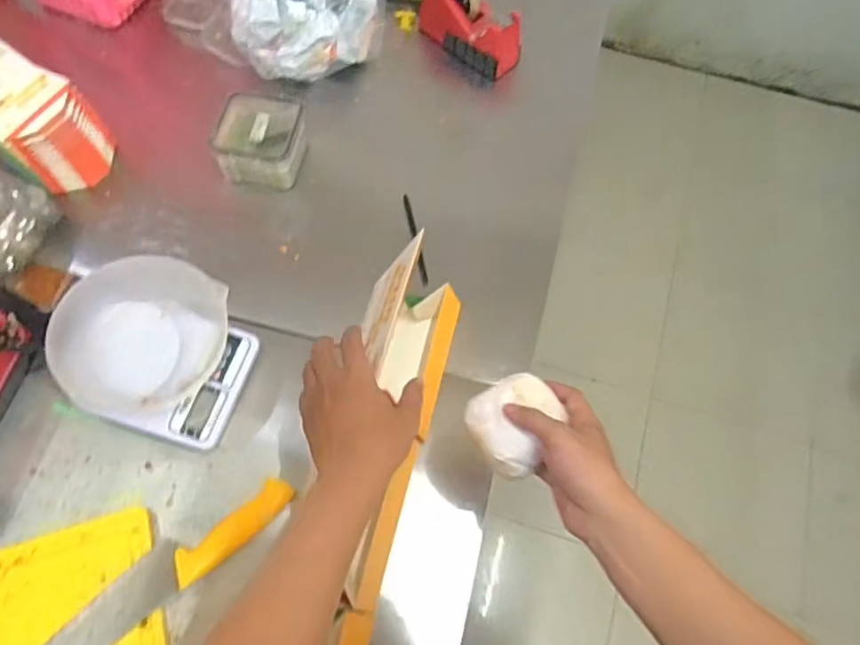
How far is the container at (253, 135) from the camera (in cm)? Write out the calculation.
Edge pixels: (260, 95), (260, 186)
Real span ≈ 12.0 cm
Apparent span = 186 - 95 = 91 px
Focal length ≈ 600 px
Depth = focal length · real span / apparent span = 600 · 12.0 / 91 = 79.1 cm
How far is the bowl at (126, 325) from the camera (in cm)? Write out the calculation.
Edge pixels: (45, 337), (227, 337)
Real span ≈ 19.9 cm
Apparent span = 227 - 45 = 182 px
Depth = focal length · real span / apparent span = 600 · 19.9 / 182 = 65.6 cm
